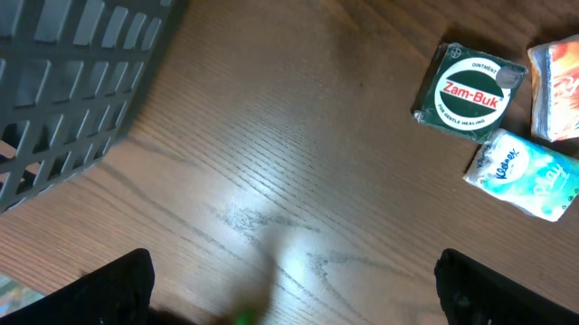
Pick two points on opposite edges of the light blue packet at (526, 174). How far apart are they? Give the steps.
True span ≈ 4.9 cm
Edges: (512, 203), (540, 146)
Apparent span = √((540 - 512)² + (203 - 146)²) = 64 px
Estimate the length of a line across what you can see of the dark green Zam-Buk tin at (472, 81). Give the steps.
True span ≈ 6.4 cm
Edges: (455, 134), (483, 52)
Apparent span = √((483 - 455)² + (134 - 52)²) = 87 px
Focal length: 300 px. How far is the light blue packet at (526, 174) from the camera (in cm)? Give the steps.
Distance from the camera = focal length × true span / apparent span = 300 × 4.9 / 64 = 23.0 cm
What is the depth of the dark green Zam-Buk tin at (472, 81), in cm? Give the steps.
Distance from the camera = focal length × true span / apparent span = 300 × 6.4 / 87 = 22.1 cm
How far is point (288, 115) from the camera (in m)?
0.277
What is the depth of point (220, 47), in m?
0.269
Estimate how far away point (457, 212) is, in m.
0.278
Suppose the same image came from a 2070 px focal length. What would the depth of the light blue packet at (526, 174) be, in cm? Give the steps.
Distance from the camera = focal length × true span / apparent span = 2070 × 4.9 / 64 = 158.5 cm
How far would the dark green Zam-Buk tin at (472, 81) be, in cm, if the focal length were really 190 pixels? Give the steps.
Distance from the camera = focal length × true span / apparent span = 190 × 6.4 / 87 = 14.0 cm
